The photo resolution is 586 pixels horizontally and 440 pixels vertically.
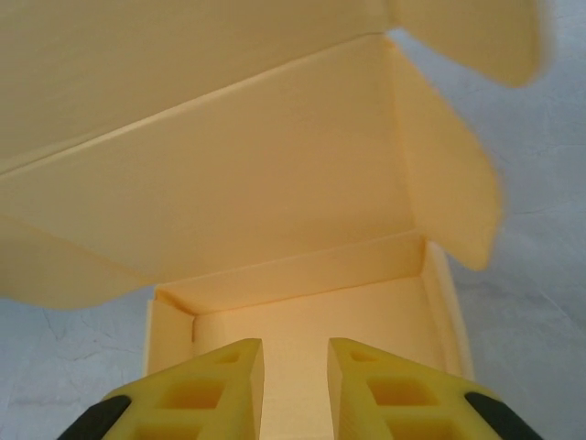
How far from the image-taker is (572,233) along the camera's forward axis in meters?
0.171

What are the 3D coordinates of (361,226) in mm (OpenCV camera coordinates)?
(29, 2, 146)

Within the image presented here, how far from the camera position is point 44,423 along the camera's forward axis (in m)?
0.234

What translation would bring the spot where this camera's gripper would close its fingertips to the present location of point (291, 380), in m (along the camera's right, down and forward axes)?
(0.000, 0.049, 0.096)

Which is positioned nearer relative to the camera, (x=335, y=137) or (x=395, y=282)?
(x=335, y=137)

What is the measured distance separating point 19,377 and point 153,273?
178 mm

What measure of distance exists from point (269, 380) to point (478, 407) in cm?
15.1

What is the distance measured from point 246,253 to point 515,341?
12.7 cm

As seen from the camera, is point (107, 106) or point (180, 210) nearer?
point (107, 106)

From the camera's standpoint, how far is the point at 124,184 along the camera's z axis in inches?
4.67

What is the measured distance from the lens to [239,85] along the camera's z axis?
0.088 m

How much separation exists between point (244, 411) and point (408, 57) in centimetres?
26.5

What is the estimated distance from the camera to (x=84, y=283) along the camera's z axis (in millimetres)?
183

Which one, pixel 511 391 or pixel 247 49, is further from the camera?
pixel 511 391

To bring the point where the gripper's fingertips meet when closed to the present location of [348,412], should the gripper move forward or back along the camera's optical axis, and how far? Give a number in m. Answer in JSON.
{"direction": "back", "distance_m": 0.030}

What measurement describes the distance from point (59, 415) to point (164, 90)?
0.802ft

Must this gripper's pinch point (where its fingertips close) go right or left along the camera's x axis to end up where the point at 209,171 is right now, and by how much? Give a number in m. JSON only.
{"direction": "left", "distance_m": 0.027}

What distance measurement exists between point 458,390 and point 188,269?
13.5 centimetres

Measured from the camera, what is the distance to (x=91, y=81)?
0.086 meters

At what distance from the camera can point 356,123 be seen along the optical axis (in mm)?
99

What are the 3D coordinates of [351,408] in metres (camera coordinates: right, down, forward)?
(0.011, 0.032, 0.061)

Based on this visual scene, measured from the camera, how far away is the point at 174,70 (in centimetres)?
8.4

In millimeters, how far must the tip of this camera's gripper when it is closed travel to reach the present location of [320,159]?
58

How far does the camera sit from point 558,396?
14.7 centimetres

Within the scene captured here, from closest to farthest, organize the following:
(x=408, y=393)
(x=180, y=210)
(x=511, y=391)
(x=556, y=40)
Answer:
1. (x=408, y=393)
2. (x=180, y=210)
3. (x=511, y=391)
4. (x=556, y=40)

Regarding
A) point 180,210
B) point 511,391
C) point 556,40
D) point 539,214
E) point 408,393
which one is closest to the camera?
point 408,393

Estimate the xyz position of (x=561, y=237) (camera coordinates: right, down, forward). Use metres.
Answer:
(0.132, 0.008, 0.172)
